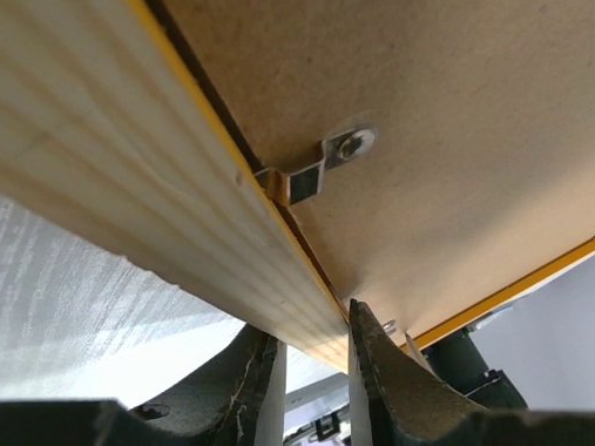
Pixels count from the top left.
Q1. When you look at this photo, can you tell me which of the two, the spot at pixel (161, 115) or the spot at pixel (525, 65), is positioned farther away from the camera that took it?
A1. The spot at pixel (525, 65), I'd say.

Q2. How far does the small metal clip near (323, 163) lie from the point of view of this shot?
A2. 8.4 cm, roughly.

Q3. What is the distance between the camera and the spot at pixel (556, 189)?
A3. Depth: 16.6 cm.

